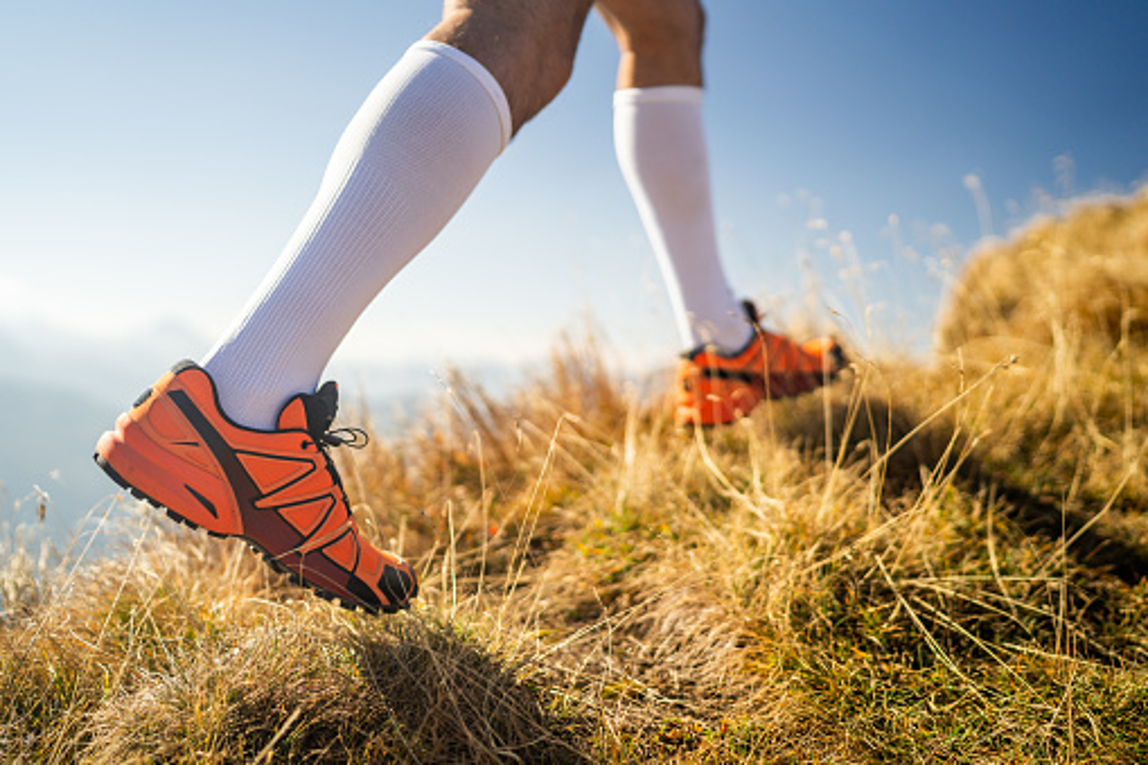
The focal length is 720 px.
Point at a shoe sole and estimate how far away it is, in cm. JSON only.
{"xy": [251, 544], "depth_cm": 60.3}
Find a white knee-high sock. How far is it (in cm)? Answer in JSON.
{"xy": [361, 226], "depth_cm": 57.0}
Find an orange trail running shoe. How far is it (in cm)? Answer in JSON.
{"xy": [255, 486], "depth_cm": 57.8}
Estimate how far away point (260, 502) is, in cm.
58.1
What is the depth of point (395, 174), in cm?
57.4
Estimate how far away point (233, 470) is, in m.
0.57
